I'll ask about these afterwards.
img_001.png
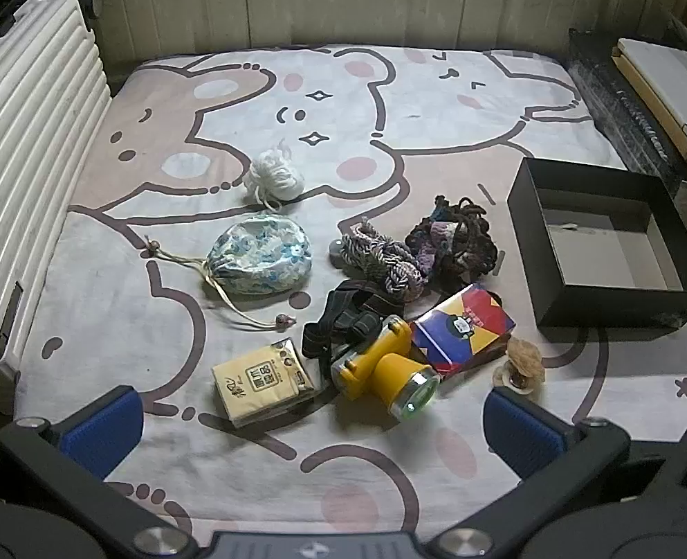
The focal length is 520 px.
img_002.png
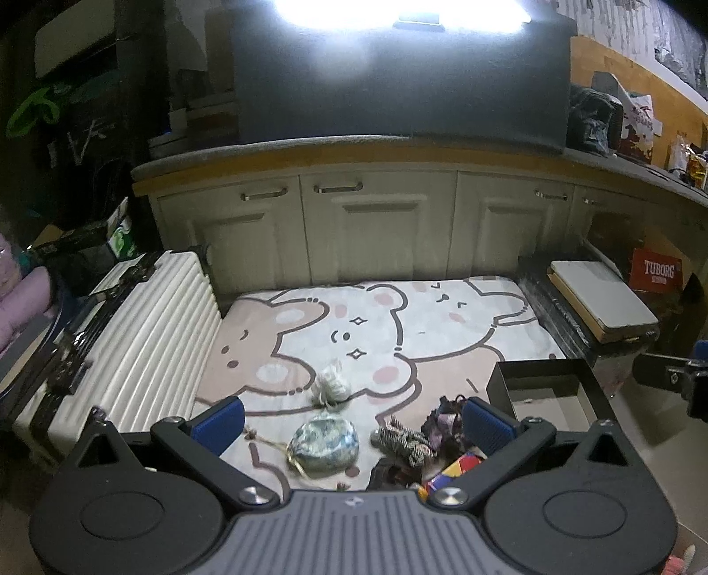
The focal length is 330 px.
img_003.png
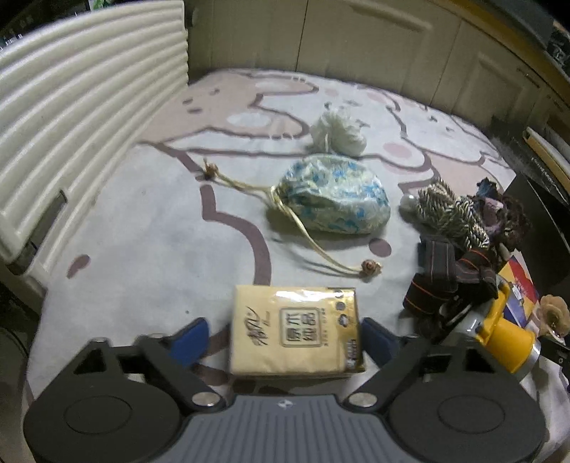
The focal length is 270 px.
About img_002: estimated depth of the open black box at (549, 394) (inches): 21
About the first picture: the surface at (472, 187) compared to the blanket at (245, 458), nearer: blanket at (245, 458)
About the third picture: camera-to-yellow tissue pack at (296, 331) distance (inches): 5
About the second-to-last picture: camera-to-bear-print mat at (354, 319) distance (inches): 28
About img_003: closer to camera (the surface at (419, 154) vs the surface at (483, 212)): surface at (483, 212)
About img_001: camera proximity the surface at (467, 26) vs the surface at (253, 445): surface at (253, 445)
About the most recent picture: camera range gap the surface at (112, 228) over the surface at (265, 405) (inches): 6
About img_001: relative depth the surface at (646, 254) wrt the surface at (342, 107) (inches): -5
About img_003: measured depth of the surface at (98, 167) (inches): 10
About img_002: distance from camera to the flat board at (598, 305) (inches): 21
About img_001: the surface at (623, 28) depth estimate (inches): 30
